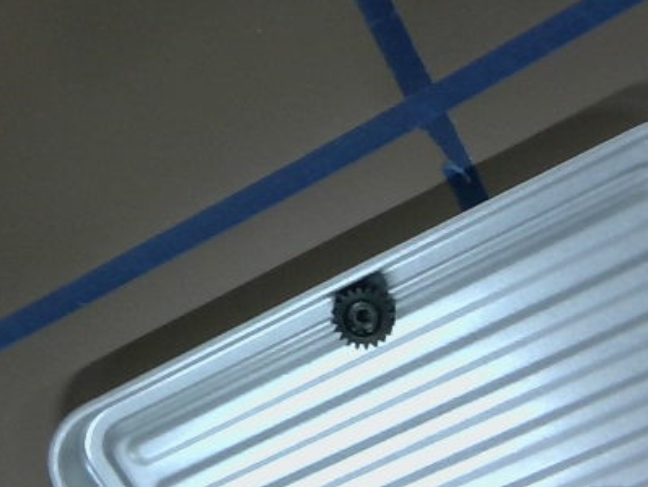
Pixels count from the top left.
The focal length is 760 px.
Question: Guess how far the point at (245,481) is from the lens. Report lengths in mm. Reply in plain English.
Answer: Relative to the camera, the point at (245,481) sits at a depth of 281 millimeters.

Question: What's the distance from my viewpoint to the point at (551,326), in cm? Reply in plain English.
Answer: The z-distance from the camera to the point at (551,326) is 26.3 centimeters.

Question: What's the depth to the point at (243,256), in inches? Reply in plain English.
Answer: The camera sees the point at (243,256) at a depth of 10.2 inches.

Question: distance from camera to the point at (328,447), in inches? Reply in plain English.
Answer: The distance between the lens and the point at (328,447) is 10.9 inches.

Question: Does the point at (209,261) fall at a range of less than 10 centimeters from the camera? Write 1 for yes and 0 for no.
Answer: 0

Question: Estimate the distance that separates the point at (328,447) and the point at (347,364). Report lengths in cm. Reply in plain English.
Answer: Taking depth into account, the point at (328,447) and the point at (347,364) are 3.3 centimeters apart.

